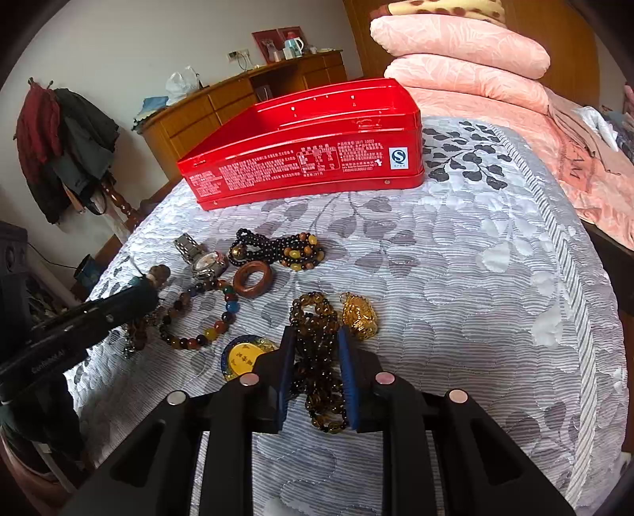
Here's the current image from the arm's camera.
**Question:** If this photo were converted to a disparity image with closer points shown lighter, which would be darker, the gold charm at [359, 316] or the watch at [204, 258]?
**Answer:** the watch

**Question:** Is the claim 'the watch at [204, 258] is nearer the camera than the gold charm at [359, 316]' false?
**Answer:** yes

**Question:** A vertical partition drawn in the image halfway between the gold charm at [359, 316] and the watch at [204, 258] splits the picture in two. Which part holds the gold charm at [359, 316]: right or left?
**Answer:** right

**Question:** Someone sees this photo directly on a screen. Which half, left or right, should they look at to find the watch at [204, 258]?
**Answer:** left

